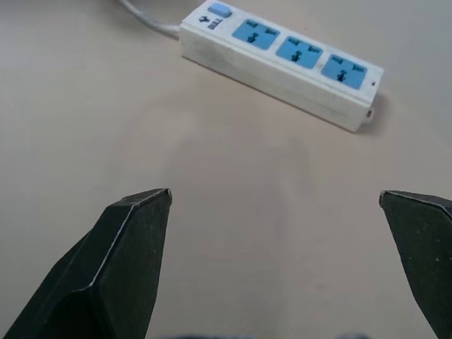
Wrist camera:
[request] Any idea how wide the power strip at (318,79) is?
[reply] About 6.1 cm across.
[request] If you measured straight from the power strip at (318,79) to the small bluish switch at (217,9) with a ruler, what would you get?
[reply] They're about 11.4 cm apart.
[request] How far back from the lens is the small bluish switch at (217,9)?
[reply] Somewhere near 31.1 cm.
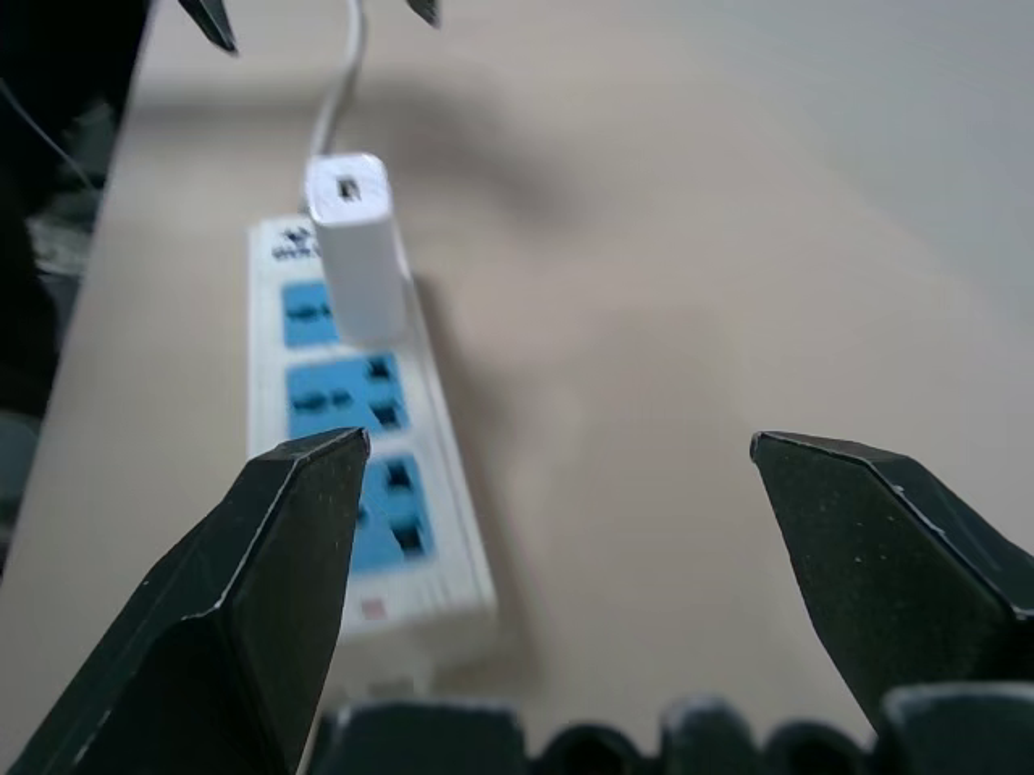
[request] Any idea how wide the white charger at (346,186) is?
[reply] About 2.1 cm across.
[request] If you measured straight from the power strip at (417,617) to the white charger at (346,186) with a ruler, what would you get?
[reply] They're about 11.5 cm apart.
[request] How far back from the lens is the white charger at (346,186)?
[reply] Somewhere near 17.6 cm.
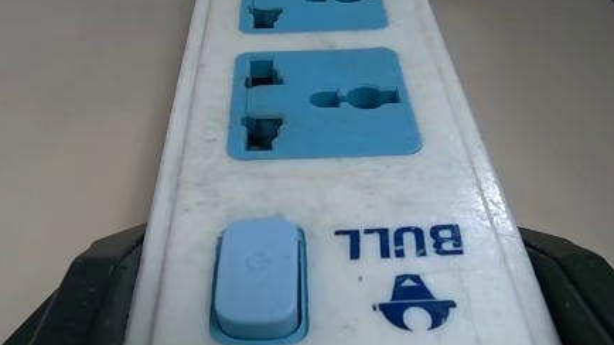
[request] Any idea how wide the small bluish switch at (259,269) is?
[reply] About 1.0 cm across.
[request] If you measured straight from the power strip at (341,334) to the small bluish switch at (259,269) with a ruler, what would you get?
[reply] They're about 1.3 cm apart.
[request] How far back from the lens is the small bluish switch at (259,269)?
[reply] Somewhere near 7.2 cm.
